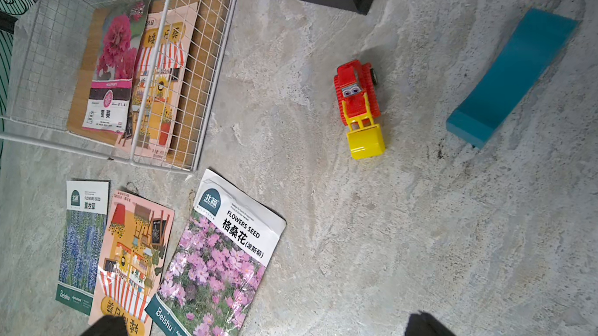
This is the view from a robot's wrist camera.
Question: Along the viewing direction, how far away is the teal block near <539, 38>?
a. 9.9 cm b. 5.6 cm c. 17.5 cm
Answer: c

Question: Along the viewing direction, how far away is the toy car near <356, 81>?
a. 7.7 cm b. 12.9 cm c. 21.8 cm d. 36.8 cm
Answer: c

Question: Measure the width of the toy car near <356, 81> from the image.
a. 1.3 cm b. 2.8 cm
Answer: b

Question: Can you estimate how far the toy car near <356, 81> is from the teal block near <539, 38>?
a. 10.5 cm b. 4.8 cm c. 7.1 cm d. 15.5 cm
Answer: a

